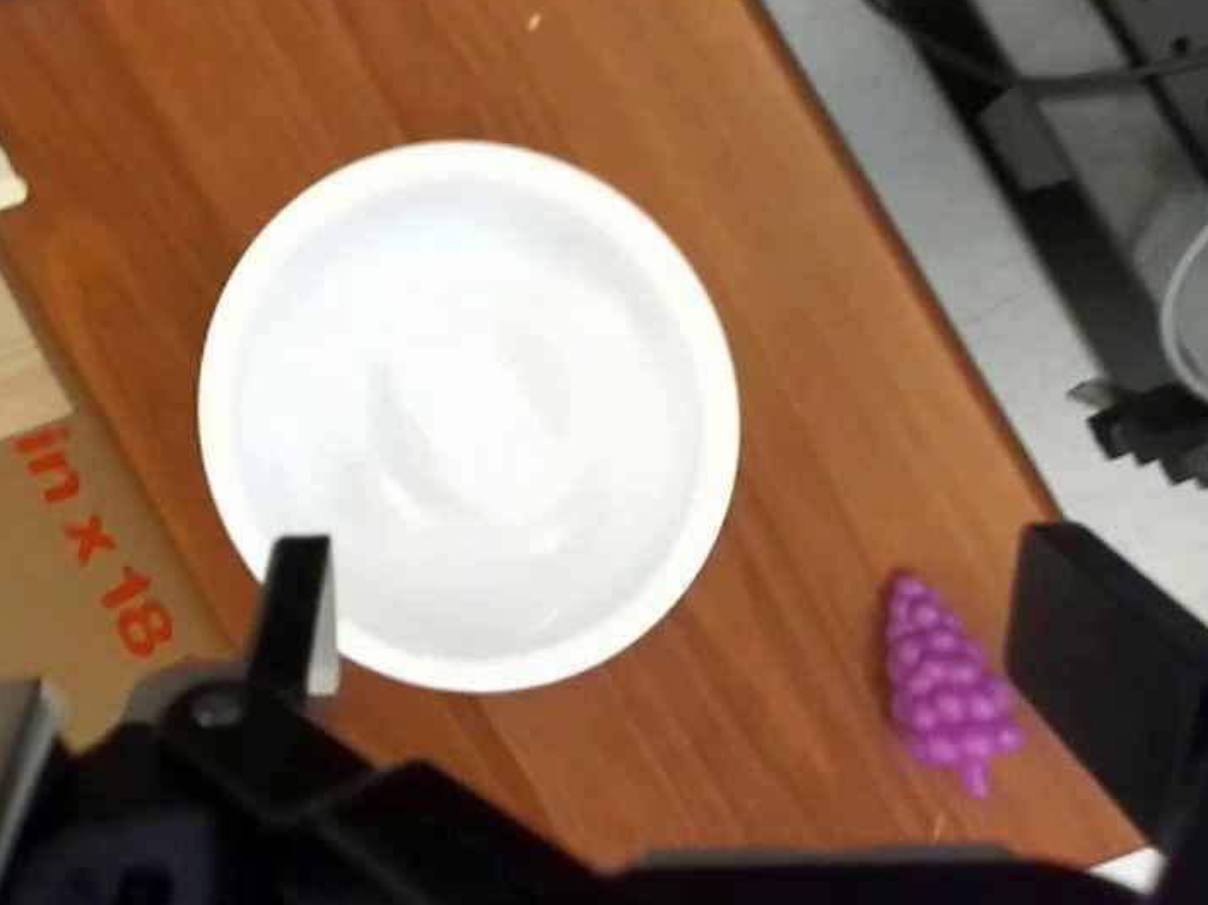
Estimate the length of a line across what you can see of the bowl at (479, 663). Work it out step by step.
Real size: about 21.8 cm
Opposite edges: (265, 226), (677, 600)
Size in pixels = sqrt((677 - 265)^2 + (600 - 226)^2) = 556 px
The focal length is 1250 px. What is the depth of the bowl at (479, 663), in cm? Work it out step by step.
Depth = focal length * real size / size in pixels = 1250 * 21.8 / 556 = 49.0 cm
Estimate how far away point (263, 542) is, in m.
0.52
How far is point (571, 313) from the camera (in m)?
0.53
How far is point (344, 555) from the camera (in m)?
0.54
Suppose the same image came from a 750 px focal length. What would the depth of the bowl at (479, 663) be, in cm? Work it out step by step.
Depth = focal length * real size / size in pixels = 750 * 21.8 / 556 = 29.4 cm
